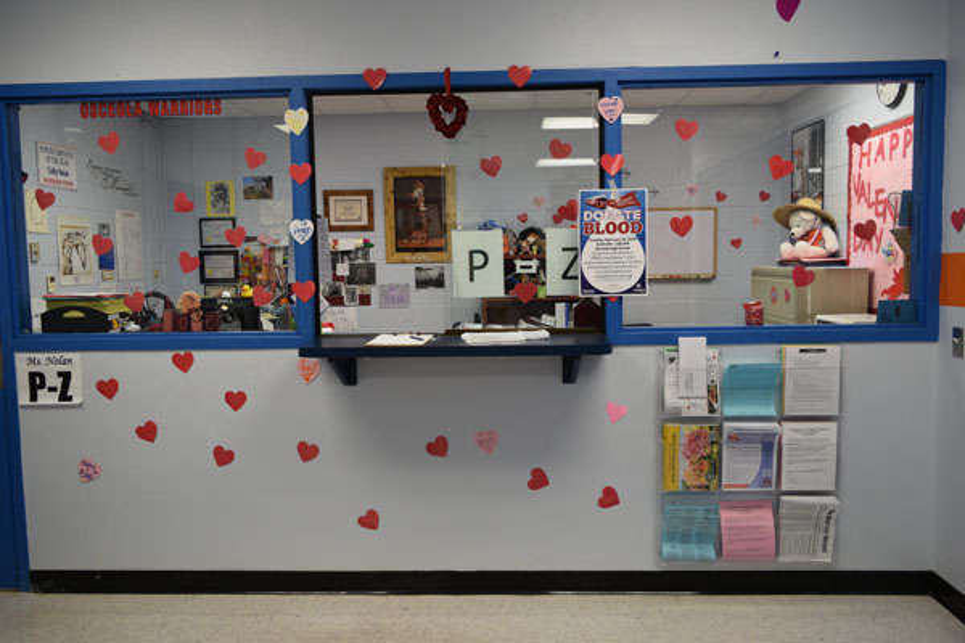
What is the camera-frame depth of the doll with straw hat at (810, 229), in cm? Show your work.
Edge pixels: (776, 221), (835, 221)
Real span parallel to the image plane ≈ 26.3 cm
Span in the image = 835 - 776 = 59 px
Focal length ≈ 610 px
Distance = focal length * real span / span in the image = 610 * 26.3 / 59 = 271.9 cm
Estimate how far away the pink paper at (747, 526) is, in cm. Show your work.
Edge pixels: (747, 499), (747, 560)
Real span parallel to the image plane ≈ 24.2 cm
Span in the image = 560 - 499 = 61 px
Distance = focal length * real span / span in the image = 610 * 24.2 / 61 = 242.0 cm
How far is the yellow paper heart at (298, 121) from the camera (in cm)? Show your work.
Edge pixels: (297, 108), (297, 135)
Real span parallel to the image plane ≈ 10.6 cm
Span in the image = 135 - 108 = 27 px
Distance = focal length * real span / span in the image = 610 * 10.6 / 27 = 239.5 cm
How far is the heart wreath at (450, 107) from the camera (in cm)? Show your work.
Edge pixels: (446, 68), (452, 139)
Real span parallel to the image plane ≈ 28.0 cm
Span in the image = sqrt((452 - 446)^2 + (139 - 68)^2) = 71 px
Distance = focal length * real span / span in the image = 610 * 28.0 / 71 = 240.6 cm
